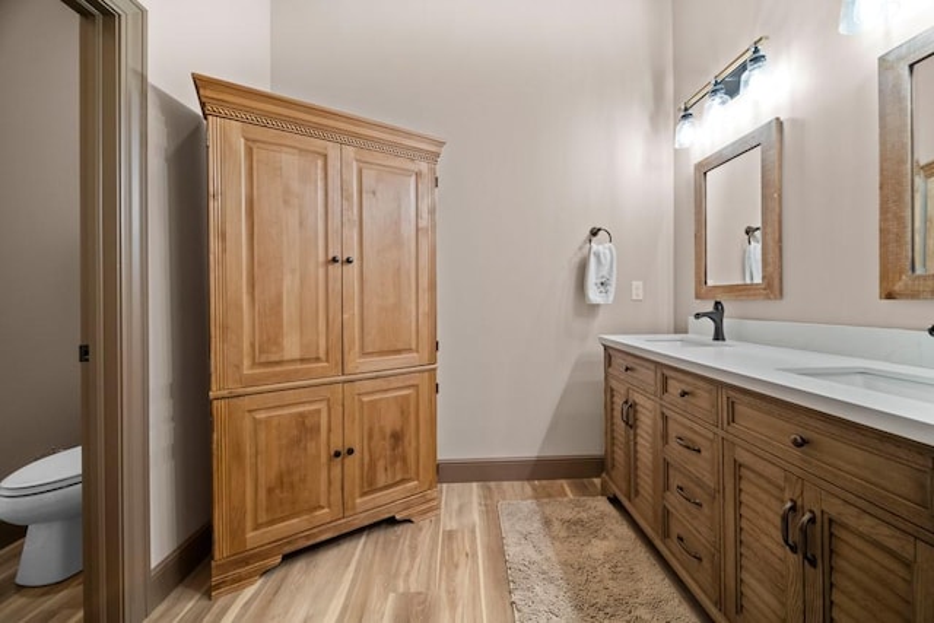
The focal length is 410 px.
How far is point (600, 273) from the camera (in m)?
2.334
